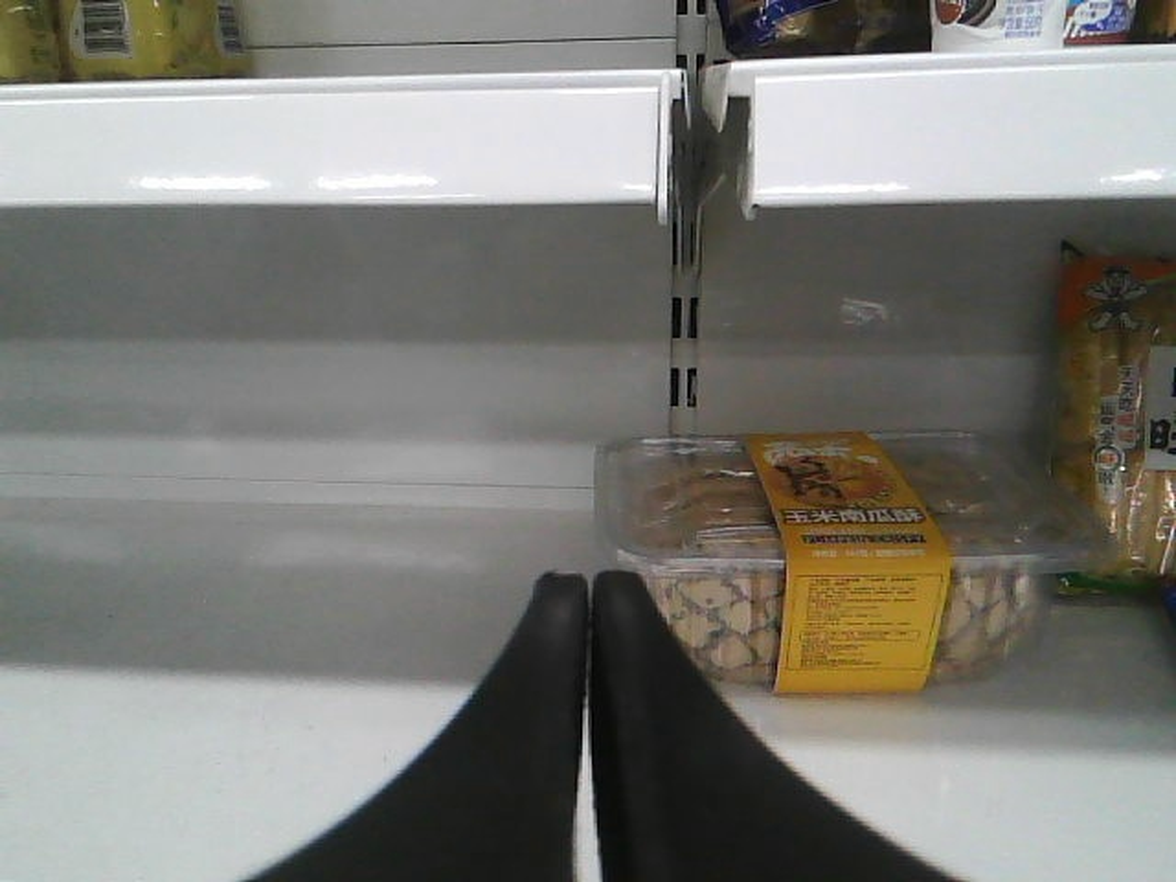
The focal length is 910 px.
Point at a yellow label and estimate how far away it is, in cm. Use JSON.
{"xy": [868, 559], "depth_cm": 41.7}
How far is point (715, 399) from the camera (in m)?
0.62
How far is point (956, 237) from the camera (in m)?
0.57
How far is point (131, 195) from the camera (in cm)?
27.2
